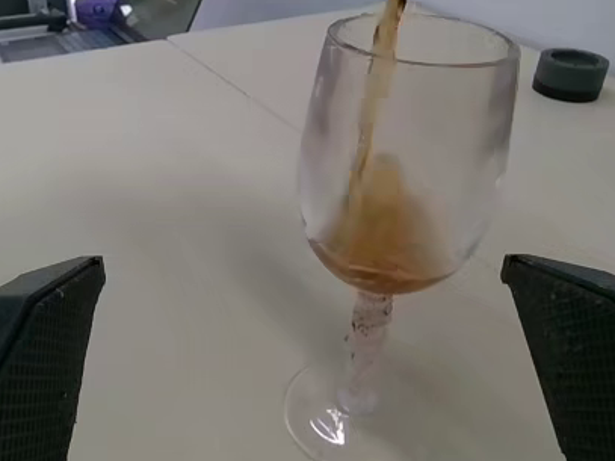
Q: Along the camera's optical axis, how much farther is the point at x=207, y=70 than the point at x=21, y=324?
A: about 56.8 centimeters
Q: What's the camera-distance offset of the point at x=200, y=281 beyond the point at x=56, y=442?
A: about 26.8 centimeters
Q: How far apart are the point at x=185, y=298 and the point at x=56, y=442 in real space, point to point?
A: about 25.7 centimeters
